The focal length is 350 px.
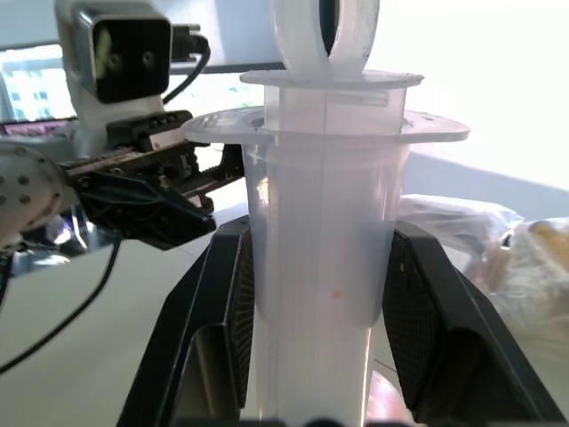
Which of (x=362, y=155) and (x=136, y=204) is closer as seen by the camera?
(x=362, y=155)

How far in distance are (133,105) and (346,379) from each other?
6.56 inches

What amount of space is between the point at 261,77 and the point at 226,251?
0.123 ft

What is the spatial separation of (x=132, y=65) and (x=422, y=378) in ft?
0.590

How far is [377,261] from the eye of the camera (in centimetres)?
8.3

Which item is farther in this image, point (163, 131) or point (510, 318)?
point (510, 318)

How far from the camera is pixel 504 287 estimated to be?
1.423 ft

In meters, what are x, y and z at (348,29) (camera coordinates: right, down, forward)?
(0.014, -0.036, 0.069)

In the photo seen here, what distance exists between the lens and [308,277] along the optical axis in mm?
84

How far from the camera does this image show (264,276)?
3.51 inches

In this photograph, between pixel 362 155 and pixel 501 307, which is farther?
pixel 501 307

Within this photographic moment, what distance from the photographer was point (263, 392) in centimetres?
10.1

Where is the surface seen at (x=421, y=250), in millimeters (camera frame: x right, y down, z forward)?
(30, 8, 74)

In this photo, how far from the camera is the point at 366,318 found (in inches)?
3.51

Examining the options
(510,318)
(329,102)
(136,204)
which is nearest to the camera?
(329,102)

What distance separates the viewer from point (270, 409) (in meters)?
0.101

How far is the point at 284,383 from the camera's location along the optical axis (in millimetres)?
97

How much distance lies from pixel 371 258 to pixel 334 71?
42mm

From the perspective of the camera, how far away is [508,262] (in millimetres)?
478

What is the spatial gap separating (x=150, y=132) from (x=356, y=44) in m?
0.131

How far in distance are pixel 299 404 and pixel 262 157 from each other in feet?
0.227

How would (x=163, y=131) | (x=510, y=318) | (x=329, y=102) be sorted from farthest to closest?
(x=510, y=318) → (x=163, y=131) → (x=329, y=102)

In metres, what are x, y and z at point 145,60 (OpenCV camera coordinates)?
(-0.068, -0.077, 0.176)
